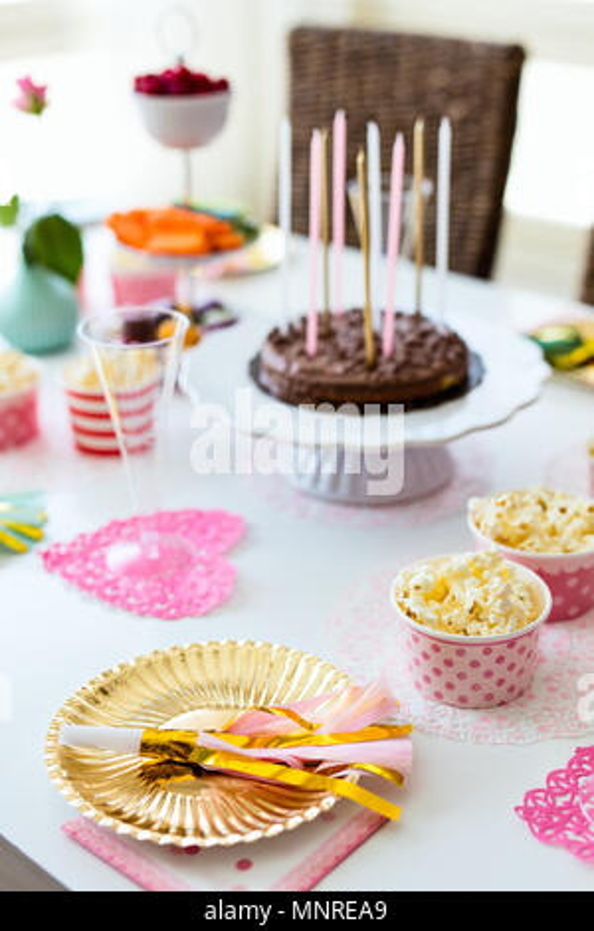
Query: How long is the gold paper plate?
Result: 0.19 m
Query: How long is the pink birthday candle near <393, 240>?
Result: 0.17 m
Query: How long is the chocolate cake?
Result: 0.16 m
Query: How long is the white cake stand?
Result: 0.26 m
Query: Where along the depth axis is the chocolate cake, counting from the camera?
Result: 1.36 m
